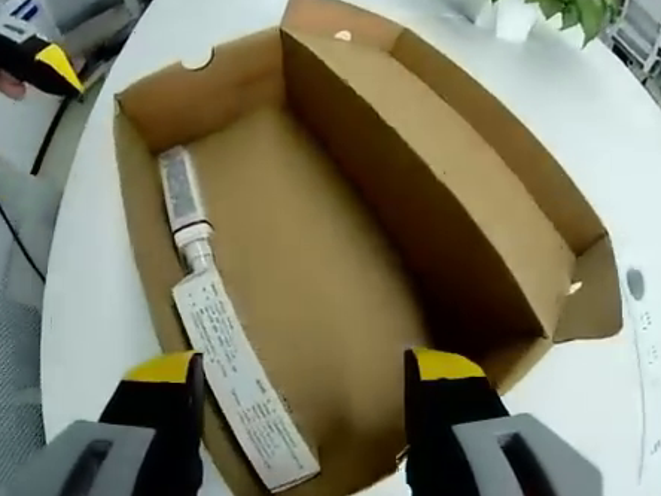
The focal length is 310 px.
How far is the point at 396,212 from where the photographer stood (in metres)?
0.21

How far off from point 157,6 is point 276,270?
0.65m

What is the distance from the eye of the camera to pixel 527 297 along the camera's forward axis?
0.13m

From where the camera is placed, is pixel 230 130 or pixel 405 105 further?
pixel 230 130

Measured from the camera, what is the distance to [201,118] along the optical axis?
0.25m

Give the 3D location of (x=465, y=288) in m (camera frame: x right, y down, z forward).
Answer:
(0.078, 0.024, 0.170)

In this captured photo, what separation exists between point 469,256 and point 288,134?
0.638 ft

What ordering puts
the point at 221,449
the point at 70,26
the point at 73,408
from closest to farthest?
the point at 221,449
the point at 73,408
the point at 70,26

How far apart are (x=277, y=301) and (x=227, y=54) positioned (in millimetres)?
197

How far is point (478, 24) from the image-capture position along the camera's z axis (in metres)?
0.39

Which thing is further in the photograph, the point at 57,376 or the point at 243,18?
the point at 243,18

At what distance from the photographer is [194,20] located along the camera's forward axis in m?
0.39

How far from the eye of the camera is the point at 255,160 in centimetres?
25.9

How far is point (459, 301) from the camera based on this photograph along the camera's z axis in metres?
0.18

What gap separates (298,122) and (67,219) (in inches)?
10.14

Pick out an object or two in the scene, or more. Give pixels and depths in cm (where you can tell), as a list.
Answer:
- white tube [179,195]: 21.3 cm
- printed paper strip [241,379]: 13.5 cm
- socket plate [640,325]

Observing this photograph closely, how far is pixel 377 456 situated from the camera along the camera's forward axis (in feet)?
0.39

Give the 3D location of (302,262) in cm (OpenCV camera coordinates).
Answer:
(-1.9, 1.1, 22.4)
